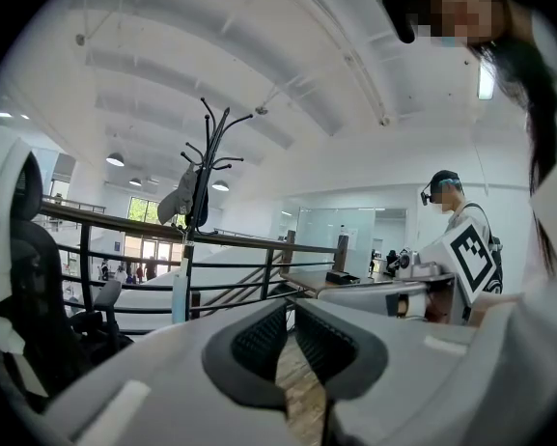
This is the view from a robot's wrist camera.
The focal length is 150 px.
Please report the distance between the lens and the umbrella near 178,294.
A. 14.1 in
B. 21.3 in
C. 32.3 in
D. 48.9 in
B. 21.3 in
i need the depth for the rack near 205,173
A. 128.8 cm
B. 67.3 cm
B. 67.3 cm
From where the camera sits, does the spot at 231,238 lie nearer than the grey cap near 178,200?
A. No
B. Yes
A. No
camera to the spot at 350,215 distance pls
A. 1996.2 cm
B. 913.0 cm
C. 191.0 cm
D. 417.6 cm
D. 417.6 cm
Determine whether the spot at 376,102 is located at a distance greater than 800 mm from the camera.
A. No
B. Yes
B. Yes
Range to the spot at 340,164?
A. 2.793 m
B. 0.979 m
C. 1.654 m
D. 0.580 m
A. 2.793 m
